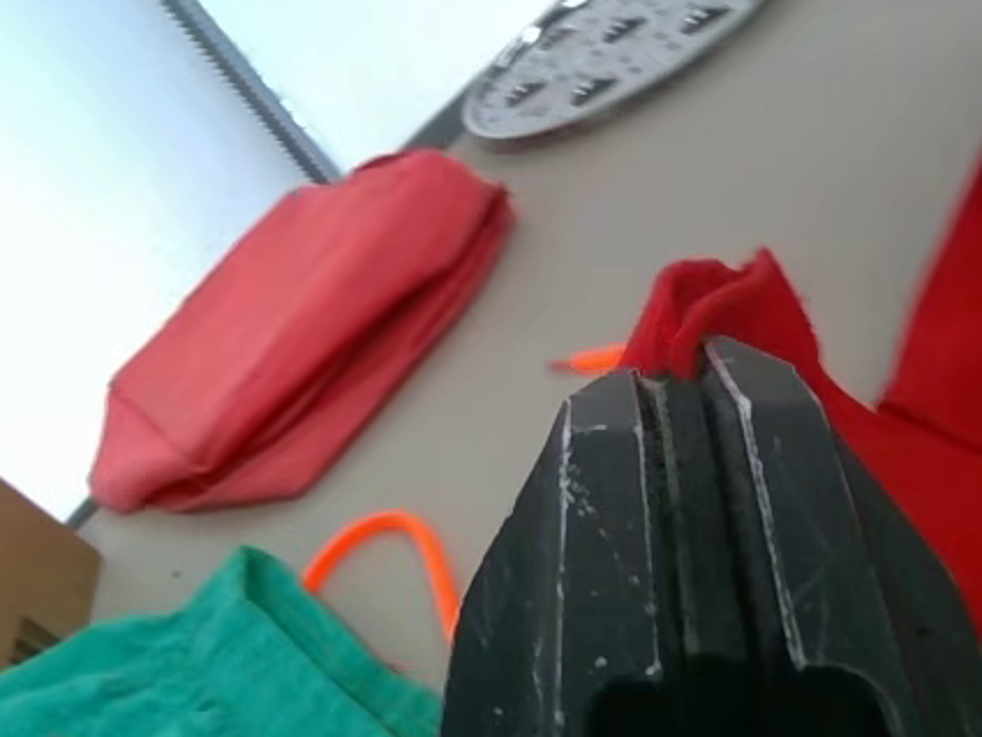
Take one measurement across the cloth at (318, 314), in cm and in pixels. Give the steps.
Physical span ≈ 21.1 cm
Opposite edges: (144, 505), (458, 163)
Span in the image = √((458 − 144)² + (505 − 163)²) = 464 px
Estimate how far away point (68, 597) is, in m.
0.343
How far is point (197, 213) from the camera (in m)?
0.639
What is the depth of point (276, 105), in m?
0.665
